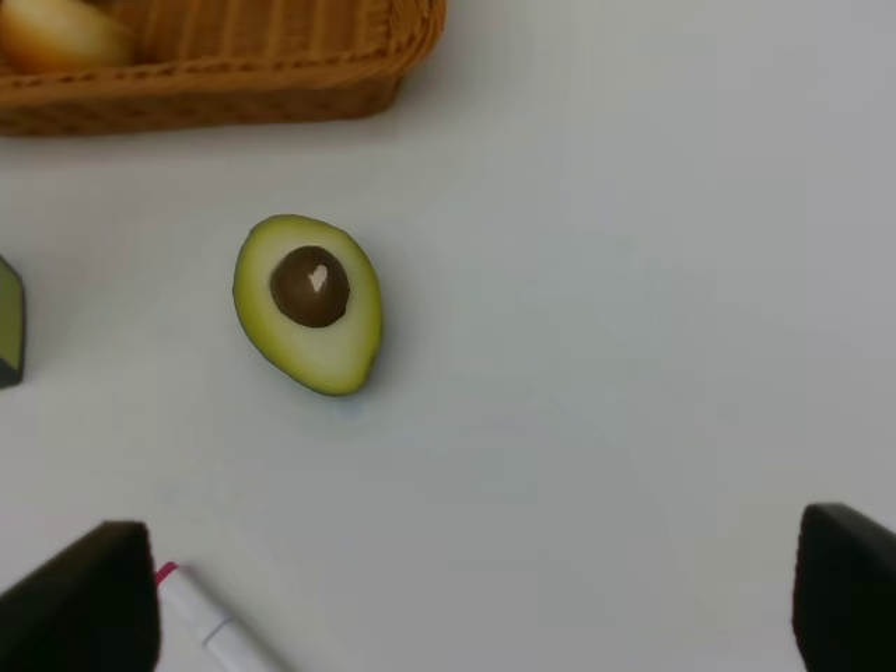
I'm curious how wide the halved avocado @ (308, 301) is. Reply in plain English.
Around 7.4 centimeters across.

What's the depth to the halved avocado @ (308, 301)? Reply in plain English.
Close to 37.3 centimeters.

